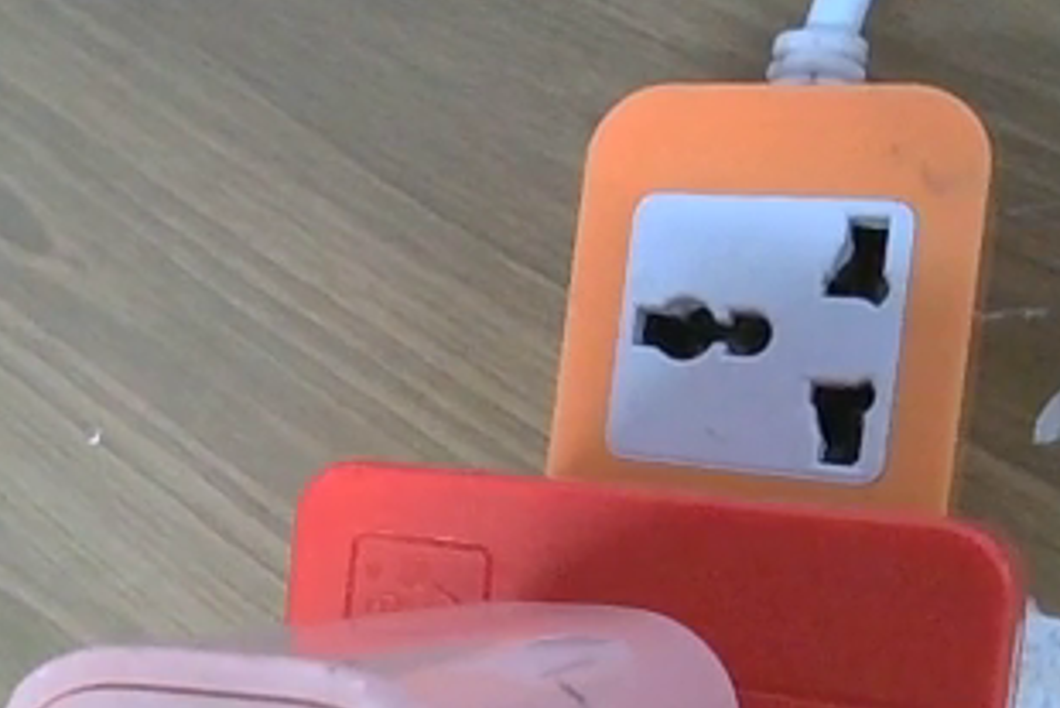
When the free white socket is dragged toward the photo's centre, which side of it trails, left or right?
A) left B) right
B)
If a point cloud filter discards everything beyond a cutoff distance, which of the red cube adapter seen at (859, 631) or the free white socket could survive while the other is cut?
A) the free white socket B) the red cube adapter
B)
